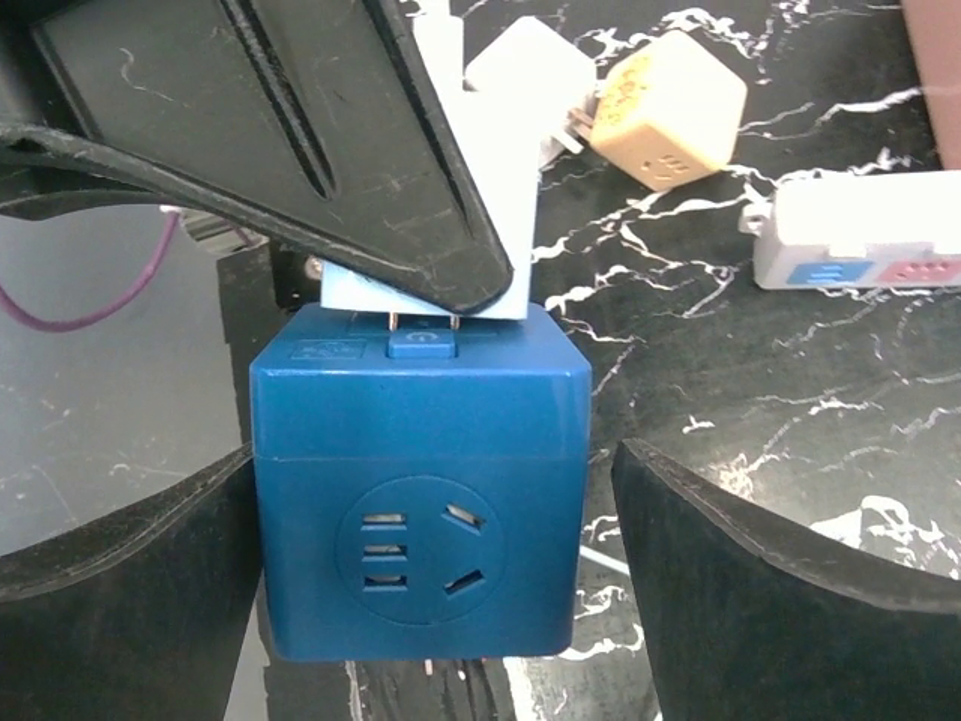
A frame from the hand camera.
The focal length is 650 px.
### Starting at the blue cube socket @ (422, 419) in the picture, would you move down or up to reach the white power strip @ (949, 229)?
up

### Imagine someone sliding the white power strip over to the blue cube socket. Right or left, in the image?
left

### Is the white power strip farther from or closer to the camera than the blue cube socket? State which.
farther

